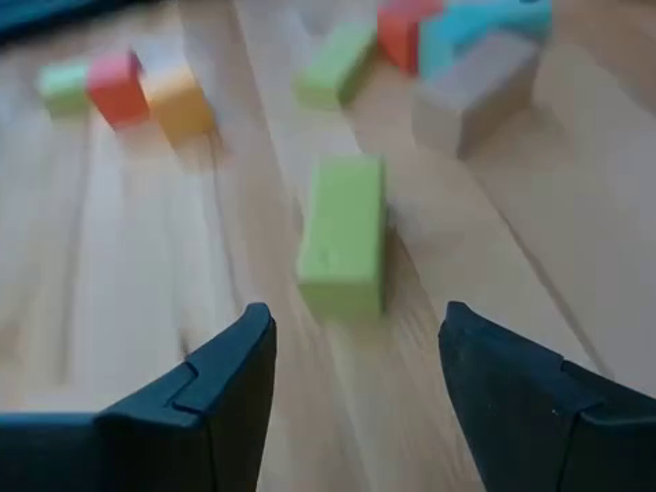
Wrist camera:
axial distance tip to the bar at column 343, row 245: 5.9cm
